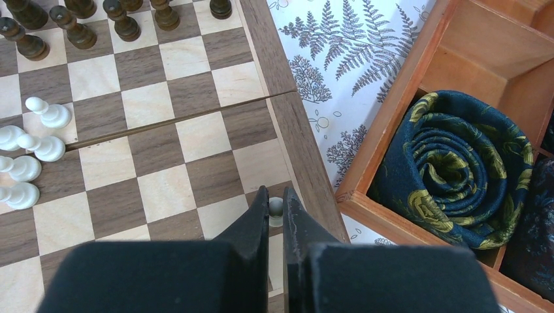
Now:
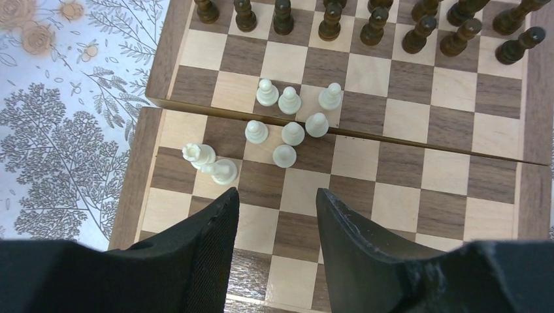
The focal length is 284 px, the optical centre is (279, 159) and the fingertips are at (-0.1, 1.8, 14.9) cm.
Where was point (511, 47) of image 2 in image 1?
[214, 2]
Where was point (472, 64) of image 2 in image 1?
[193, 29]
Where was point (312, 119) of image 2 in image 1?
[41, 145]
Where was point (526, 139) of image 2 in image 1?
[265, 75]
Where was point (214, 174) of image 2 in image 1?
out of view
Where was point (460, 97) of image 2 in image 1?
[193, 62]
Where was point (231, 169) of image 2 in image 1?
out of view
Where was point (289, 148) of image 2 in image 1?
[24, 185]
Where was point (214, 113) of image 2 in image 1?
out of view
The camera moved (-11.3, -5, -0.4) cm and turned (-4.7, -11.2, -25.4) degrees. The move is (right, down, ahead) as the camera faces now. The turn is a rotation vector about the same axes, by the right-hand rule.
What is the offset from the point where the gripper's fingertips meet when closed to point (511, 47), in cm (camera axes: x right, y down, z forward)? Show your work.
Same point in image 1: (214, 2)
Lens distortion: small
With the camera's turn undone = (214, 2) rotated by (4.7, 11.2, 25.4) degrees = (349, -30)
Disparity in x = 349 - 511 = -162 px
Pixels from centre = 349 - 279 = 70 px
Depth = (focal length * move right - pixels from centre * move ahead) / disparity = (284 * (-11.3) - 70 * (-0.4)) / (-162) = (-3209.2 - (-28)) / (-162) = -3181.2 / (-162) = 19.6 cm
Right of the camera: about 16.3 cm
Down from the camera: about -7.9 cm
Offset = (right, down, depth) - fingertips = (16.3, -7.9, 19.6) - (-0.1, 1.8, 14.9) = (16.4, -9.7, 4.7) cm
Between the fingers? no
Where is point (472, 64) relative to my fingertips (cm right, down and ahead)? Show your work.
Same point in image 1: (193, 29)
Lens distortion: small
With the camera's turn undone = (193, 29) rotated by (4.7, 11.2, 25.4) degrees = (317, -10)
Disparity in x = 317 - 472 = -155 px
Pixels from centre = 317 - 279 = 38 px
Depth = (focal length * move right - pixels from centre * move ahead) / disparity = (284 * (-11.3) - 38 * (-0.4)) / (-155) = (-3209.2 - (-15.2)) / (-155) = -3194 / (-155) = 20.6 cm
Right of the camera: about 14.2 cm
Down from the camera: about -7.1 cm
Offset = (right, down, depth) - fingertips = (14.2, -7.1, 20.6) - (-0.1, 1.8, 14.9) = (14.3, -8.9, 5.7) cm
Between the fingers? no
